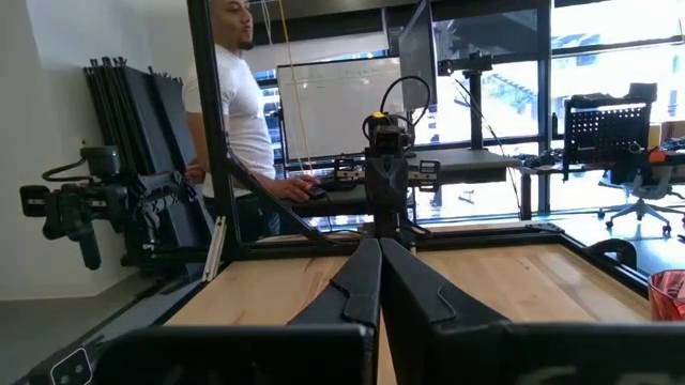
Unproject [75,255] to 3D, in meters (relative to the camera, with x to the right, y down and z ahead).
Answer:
(-2.021, 0.457, 2.538)

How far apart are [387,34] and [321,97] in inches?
36.75

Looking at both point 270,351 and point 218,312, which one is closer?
point 270,351

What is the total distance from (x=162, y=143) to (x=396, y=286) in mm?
3144

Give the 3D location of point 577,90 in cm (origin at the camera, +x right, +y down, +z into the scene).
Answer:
(227.0, -102.4, 342.5)

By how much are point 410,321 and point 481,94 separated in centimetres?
153.3

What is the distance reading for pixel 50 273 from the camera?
256.7cm

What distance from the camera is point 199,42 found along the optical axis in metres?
0.714

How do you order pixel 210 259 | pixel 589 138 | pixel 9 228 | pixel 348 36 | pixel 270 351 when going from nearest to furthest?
pixel 270 351 → pixel 210 259 → pixel 589 138 → pixel 9 228 → pixel 348 36

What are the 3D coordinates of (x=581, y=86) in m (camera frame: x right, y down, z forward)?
(2.307, -1.064, 3.416)

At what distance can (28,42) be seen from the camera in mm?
2290

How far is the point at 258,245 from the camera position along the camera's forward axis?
2.755 feet

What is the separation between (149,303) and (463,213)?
284.2 centimetres

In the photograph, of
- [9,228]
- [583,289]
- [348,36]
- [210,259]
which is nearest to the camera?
[583,289]

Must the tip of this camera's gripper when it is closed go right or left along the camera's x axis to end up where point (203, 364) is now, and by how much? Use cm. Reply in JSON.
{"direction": "left", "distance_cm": 2.5}

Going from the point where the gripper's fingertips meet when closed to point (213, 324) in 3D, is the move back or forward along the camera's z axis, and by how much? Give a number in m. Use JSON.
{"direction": "forward", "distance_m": 0.423}

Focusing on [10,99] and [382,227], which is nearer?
[382,227]

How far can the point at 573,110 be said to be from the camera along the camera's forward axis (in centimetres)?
216.4

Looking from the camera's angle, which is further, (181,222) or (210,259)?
(181,222)

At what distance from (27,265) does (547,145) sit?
4660mm

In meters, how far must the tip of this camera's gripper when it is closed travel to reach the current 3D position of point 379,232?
0.664

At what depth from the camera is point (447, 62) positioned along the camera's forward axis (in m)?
1.263

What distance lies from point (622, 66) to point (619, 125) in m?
1.731

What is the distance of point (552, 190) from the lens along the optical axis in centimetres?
345.5

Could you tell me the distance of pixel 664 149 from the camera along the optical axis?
2.267 m

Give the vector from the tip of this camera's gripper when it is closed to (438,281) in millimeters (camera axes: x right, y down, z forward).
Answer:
(9, 1, -34)

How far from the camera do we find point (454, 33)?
11.459 ft
